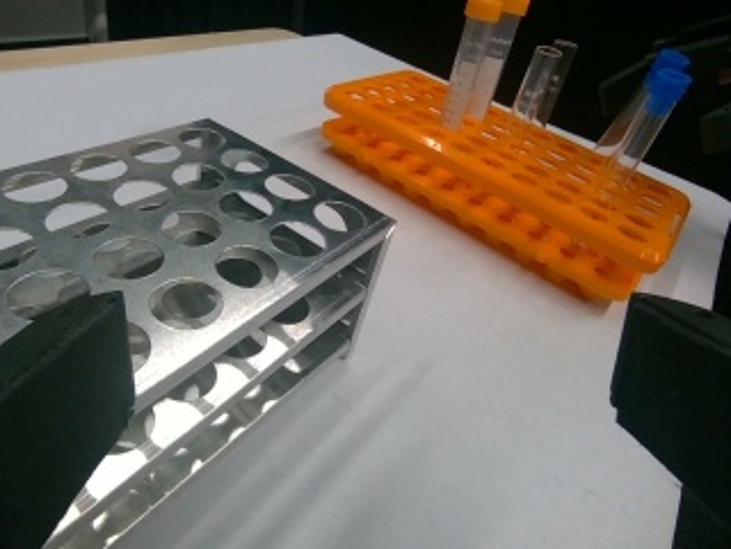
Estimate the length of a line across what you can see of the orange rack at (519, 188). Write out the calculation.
Real span ≈ 23.5 cm
Opposite edges: (325, 100), (664, 259)
Span in pixels = √((664 − 325)² + (259 − 100)²) = 374 px
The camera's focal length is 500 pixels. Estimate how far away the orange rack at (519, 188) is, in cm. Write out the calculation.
Depth = focal length × real span ÷ span in pixels = 500 × 23.5 ÷ 374 = 31.4 cm
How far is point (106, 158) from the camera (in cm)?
17.9
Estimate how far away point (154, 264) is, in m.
0.14
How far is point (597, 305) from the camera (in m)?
0.30
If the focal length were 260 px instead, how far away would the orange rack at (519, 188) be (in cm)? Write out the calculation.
Depth = focal length × real span ÷ span in pixels = 260 × 23.5 ÷ 374 = 16.3 cm
